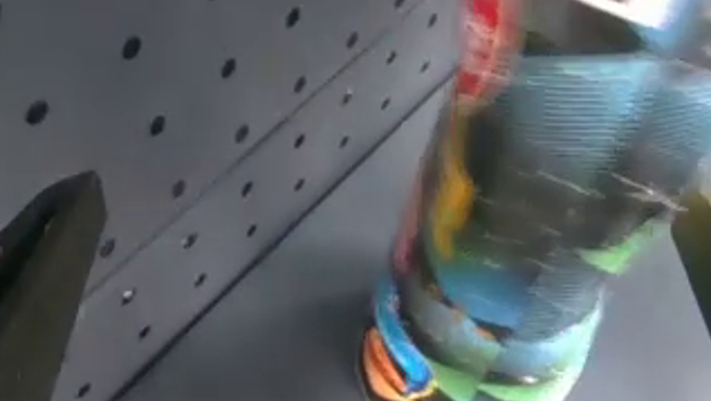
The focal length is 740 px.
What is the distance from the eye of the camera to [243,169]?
21.9 centimetres

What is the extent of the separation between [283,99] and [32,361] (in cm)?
13.3

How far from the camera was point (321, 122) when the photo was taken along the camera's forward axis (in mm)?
245

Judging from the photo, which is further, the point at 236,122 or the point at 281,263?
the point at 281,263

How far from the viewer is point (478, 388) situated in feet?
0.566

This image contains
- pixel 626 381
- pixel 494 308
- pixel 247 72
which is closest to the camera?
pixel 494 308

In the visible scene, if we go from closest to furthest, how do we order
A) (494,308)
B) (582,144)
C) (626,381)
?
1. (582,144)
2. (494,308)
3. (626,381)

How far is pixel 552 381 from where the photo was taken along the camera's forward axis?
0.572 feet

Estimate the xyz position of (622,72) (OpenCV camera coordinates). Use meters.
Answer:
(0.035, -0.017, 0.100)

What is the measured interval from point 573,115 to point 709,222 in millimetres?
31

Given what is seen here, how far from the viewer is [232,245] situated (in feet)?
0.782

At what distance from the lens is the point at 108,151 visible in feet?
0.547

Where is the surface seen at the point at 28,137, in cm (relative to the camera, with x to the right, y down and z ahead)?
(-6.5, -1.2, 14.5)

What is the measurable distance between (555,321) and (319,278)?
4.79 inches

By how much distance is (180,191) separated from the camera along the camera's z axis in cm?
20.0

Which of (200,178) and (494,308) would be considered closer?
(494,308)

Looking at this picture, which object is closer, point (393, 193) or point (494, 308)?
point (494, 308)

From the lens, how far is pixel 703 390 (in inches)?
9.45

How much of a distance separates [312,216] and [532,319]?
136mm

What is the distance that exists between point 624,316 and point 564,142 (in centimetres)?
16.5

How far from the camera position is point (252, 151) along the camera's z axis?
8.63 inches

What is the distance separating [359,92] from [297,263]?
0.063 metres

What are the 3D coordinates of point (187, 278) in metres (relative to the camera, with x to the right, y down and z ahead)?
(-0.052, 0.024, 0.226)
